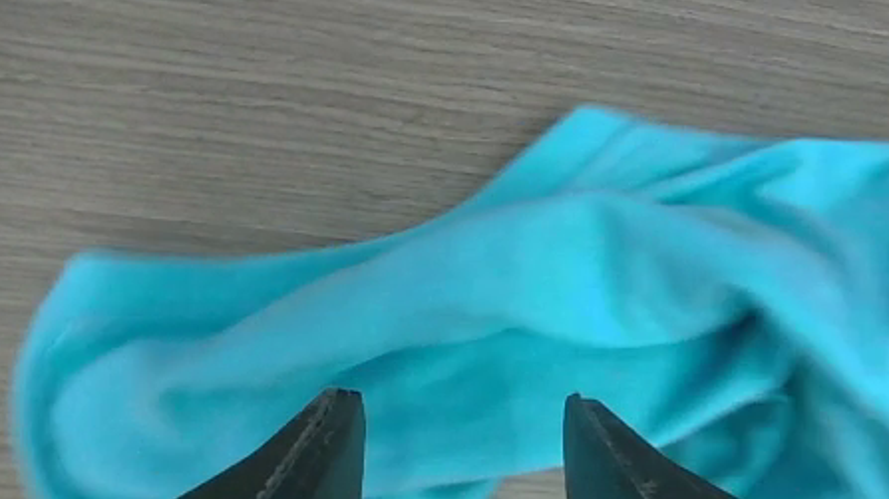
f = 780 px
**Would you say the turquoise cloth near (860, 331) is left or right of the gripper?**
I'd say right.

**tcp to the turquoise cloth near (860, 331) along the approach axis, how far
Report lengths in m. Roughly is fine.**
0.06 meters ahead.

